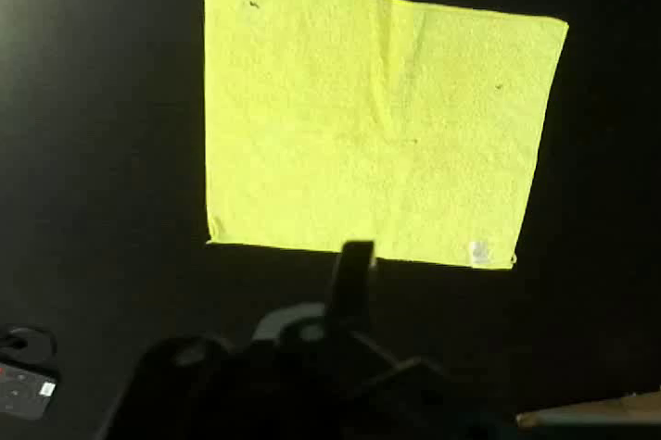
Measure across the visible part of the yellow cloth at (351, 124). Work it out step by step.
Real size: about 36.6 cm
Endpoints: (205, 100), (536, 156)
Apparent size = sqrt((536 - 205)^2 + (156 - 100)^2) = 336 px
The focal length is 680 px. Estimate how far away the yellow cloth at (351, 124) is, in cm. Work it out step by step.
Depth = focal length * real size / apparent size = 680 * 36.6 / 336 = 74.1 cm
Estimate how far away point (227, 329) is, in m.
0.876
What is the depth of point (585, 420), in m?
0.991
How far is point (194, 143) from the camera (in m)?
0.737
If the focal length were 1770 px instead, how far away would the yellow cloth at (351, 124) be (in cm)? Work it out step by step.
Depth = focal length * real size / apparent size = 1770 * 36.6 / 336 = 192.8 cm
